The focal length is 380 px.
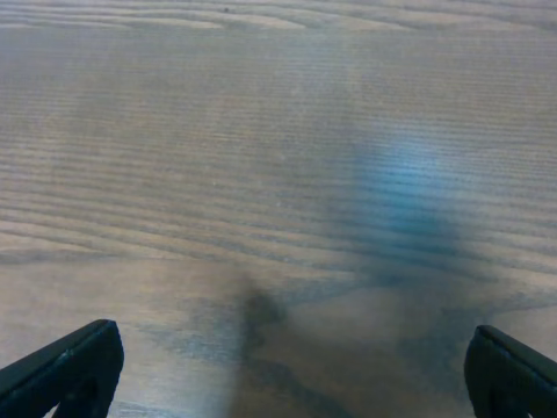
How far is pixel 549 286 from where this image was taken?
17.0 centimetres

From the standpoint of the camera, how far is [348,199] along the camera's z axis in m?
0.202

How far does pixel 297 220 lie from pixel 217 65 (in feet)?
0.436

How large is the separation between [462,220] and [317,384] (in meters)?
0.109

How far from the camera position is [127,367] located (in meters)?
0.174

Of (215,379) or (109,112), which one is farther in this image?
(109,112)

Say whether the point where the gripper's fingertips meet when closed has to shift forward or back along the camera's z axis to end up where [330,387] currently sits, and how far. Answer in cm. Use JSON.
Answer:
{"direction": "forward", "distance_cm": 6.6}

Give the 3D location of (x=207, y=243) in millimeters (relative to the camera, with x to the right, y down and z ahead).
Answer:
(-37, 18, 199)

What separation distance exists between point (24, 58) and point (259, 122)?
19.5cm

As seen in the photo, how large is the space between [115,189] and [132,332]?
8.4 cm

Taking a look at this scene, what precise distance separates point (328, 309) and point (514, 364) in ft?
0.350

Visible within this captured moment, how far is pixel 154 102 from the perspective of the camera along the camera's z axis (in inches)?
9.88

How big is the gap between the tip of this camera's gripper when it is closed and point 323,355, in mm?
81

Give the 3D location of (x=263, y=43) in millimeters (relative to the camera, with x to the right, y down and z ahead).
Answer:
(-10, -118, 268)

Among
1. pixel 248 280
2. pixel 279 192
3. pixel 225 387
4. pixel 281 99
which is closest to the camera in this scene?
pixel 225 387

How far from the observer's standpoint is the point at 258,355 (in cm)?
17.0

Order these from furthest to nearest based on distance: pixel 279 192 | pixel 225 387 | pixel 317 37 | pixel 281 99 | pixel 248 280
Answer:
pixel 317 37, pixel 281 99, pixel 279 192, pixel 248 280, pixel 225 387

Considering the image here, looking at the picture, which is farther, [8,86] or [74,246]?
[8,86]

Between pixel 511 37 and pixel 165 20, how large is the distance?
25.0 cm

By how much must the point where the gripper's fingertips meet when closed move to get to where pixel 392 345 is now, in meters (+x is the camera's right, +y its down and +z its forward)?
(0.049, 0.027, 0.071)

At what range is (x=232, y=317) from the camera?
17.9cm

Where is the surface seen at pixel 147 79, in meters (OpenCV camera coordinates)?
(-0.090, -0.089, 0.263)

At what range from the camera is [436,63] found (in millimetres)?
243

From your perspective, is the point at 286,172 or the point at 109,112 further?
the point at 109,112

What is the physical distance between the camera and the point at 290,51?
26.1cm

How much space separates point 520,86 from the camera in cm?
22.7

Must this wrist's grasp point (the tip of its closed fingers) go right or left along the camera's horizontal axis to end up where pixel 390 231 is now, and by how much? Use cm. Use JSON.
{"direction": "right", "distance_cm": 5.5}
